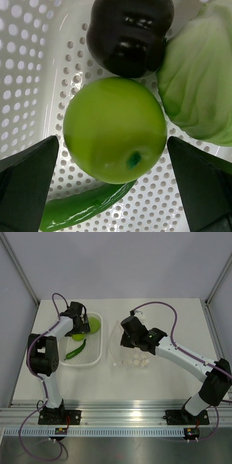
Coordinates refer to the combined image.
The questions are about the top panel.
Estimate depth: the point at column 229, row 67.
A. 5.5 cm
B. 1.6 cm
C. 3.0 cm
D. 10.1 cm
D.
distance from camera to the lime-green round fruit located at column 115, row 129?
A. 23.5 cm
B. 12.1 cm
B.
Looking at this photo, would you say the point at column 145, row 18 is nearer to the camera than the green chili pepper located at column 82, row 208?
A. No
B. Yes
B.
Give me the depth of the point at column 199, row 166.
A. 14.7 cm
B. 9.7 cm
B.
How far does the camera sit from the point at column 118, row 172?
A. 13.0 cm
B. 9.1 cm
A.
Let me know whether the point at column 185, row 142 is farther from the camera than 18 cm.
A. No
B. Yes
A.
